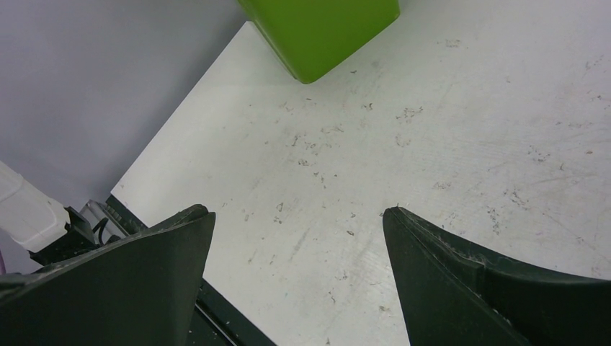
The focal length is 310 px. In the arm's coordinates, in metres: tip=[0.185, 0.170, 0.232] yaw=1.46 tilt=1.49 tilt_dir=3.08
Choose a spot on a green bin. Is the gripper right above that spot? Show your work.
Green bin: pixel (315, 30)
Going straight down, the gripper lands at: (406, 306)
Gap right in the image ≈ -0.053 m
Gap up in the image ≈ 0.417 m
Image right, in the arm's axes = (cos(yaw), sin(yaw)) = (cos(1.46), sin(1.46)) = (0.111, 0.994)
Image up, in the arm's axes = (-sin(yaw), cos(yaw)) = (-0.994, 0.111)
Move = gap right × image right + gap up × image up = -0.053 × (0.111, 0.994) + 0.417 × (-0.994, 0.111) = (-0.420, -0.006) m
Goal = tip + move = (0.185, 0.170) + (-0.420, -0.006) = (-0.235, 0.164) m
Distance to move = √((-0.420)² + (-0.006)²) = 0.420 m
Lined up (within 0.02 m)? 0.420 ≥ 0.02, so no
